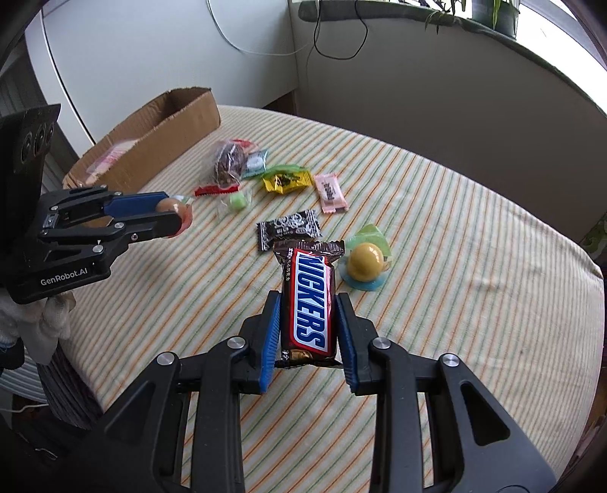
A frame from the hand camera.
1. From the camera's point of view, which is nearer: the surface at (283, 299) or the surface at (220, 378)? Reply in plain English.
Of the surface at (220, 378) and the surface at (283, 299), the one nearer the lens is the surface at (220, 378).
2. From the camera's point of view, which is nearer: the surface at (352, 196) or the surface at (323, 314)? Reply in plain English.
Of the surface at (323, 314) and the surface at (352, 196), the one nearer the lens is the surface at (323, 314).
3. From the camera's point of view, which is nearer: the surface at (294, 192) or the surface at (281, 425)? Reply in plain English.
Of the surface at (281, 425) and the surface at (294, 192), the one nearer the lens is the surface at (281, 425).
